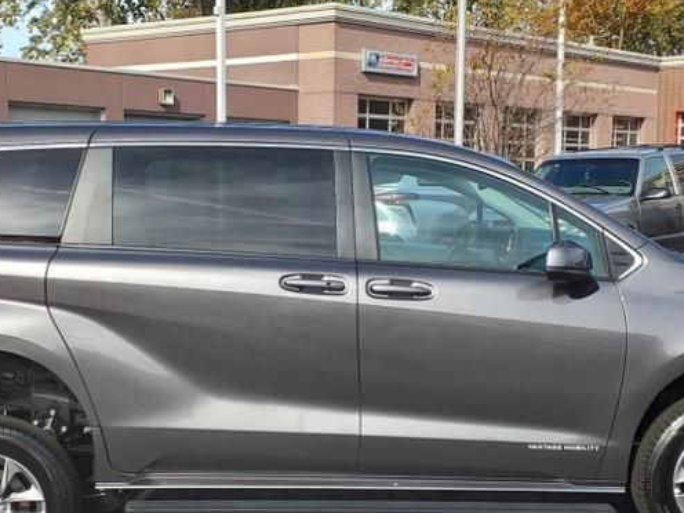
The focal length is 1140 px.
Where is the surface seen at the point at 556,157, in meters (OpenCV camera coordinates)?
(2.96, -1.35, 15.98)

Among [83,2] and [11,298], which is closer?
[11,298]

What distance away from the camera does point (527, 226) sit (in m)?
4.97

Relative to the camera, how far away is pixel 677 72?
155 ft

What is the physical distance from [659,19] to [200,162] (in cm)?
5804

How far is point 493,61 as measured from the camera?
84.9 ft

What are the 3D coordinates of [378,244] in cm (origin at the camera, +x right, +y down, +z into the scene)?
(15, -5, 480)

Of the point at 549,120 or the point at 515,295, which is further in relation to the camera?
the point at 549,120

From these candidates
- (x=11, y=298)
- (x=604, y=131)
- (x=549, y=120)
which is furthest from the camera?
(x=604, y=131)

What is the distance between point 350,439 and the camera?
15.3 feet

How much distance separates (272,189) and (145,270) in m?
0.64

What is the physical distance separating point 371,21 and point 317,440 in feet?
105

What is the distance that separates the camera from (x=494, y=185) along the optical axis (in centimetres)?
501

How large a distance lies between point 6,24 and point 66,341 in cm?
4741

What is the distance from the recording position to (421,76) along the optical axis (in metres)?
37.2

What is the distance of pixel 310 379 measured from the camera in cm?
467

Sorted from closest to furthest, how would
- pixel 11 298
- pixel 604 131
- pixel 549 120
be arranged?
pixel 11 298
pixel 549 120
pixel 604 131

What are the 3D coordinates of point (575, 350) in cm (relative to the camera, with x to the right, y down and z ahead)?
(97, 40, 477)

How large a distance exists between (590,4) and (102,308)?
54.4m

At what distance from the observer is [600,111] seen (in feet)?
146

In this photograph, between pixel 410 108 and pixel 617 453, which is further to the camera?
pixel 410 108

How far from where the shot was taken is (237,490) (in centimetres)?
481

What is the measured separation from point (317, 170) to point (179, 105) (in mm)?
30496
